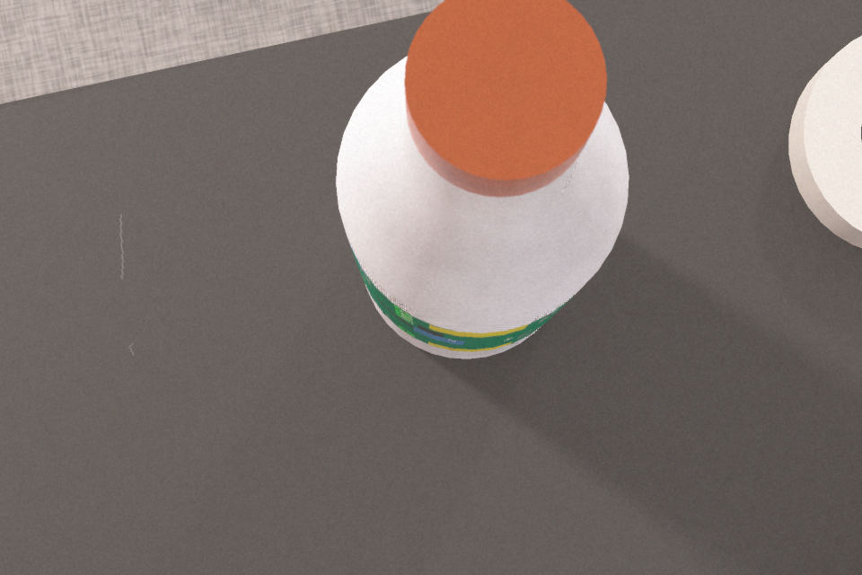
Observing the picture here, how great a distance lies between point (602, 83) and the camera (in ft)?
0.788

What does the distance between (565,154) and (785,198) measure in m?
0.248

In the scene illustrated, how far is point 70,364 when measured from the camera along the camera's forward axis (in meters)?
0.467

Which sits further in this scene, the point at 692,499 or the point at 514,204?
the point at 692,499

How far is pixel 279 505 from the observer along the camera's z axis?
46.3 centimetres

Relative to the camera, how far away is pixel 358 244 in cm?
32.8

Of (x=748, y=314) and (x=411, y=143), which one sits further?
(x=748, y=314)

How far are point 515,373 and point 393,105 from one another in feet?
0.571

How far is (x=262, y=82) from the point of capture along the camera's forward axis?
47.5 cm

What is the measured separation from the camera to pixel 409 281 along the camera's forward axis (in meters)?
0.321

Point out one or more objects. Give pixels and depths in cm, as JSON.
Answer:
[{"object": "bottle", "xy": [484, 175], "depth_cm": 23.9}]

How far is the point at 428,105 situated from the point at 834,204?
9.49 inches

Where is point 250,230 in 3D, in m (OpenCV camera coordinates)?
(-0.052, -0.017, 0.471)

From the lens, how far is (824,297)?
1.541 feet

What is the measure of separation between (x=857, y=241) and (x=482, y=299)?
184 millimetres

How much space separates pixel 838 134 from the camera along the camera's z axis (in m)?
0.455

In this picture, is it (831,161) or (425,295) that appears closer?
(425,295)

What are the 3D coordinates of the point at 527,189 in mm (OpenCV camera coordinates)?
(15, -15, 251)
